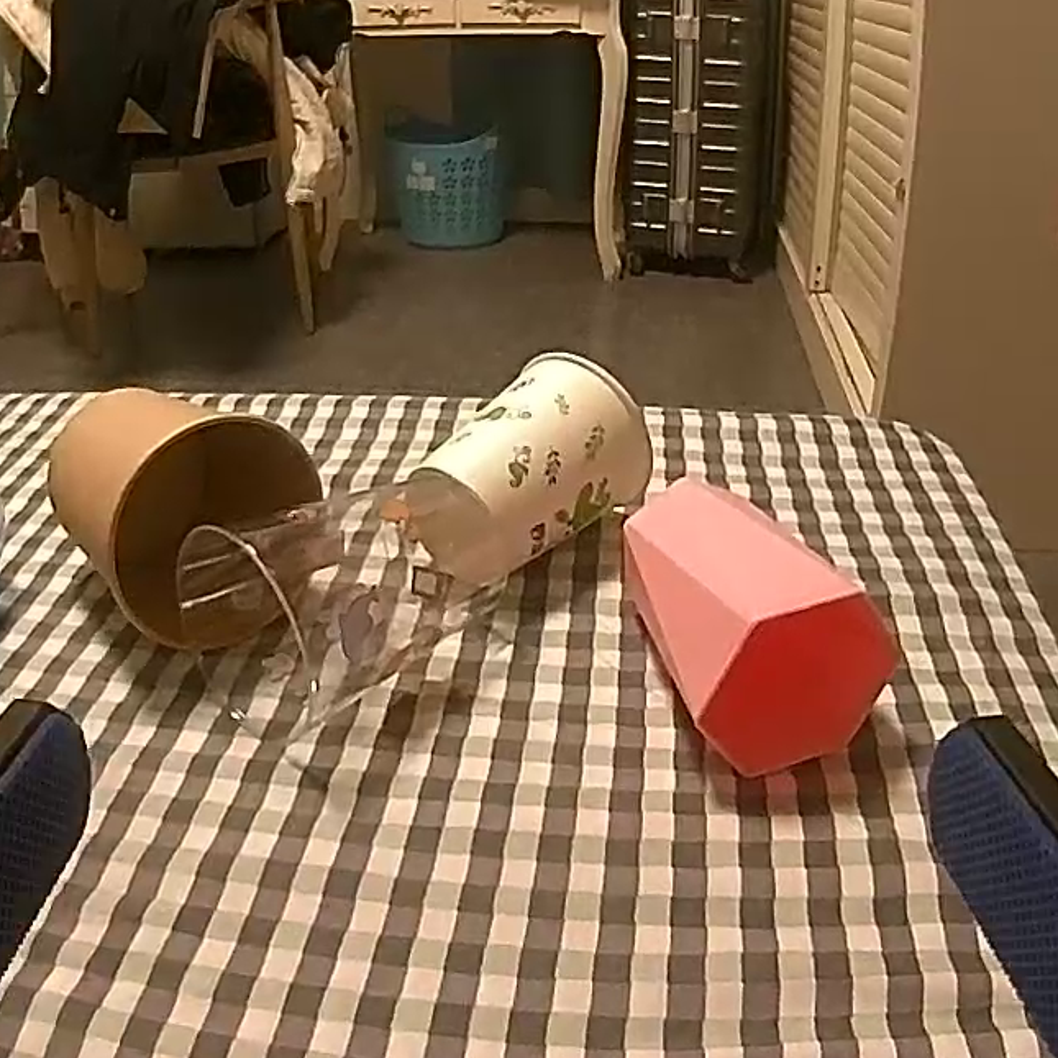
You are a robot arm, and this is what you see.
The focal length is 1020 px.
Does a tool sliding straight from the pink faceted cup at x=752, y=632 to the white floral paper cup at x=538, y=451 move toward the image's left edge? yes
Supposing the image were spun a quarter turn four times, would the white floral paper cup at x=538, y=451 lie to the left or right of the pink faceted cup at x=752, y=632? left
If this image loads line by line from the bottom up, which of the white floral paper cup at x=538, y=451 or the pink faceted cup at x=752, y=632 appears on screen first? the pink faceted cup
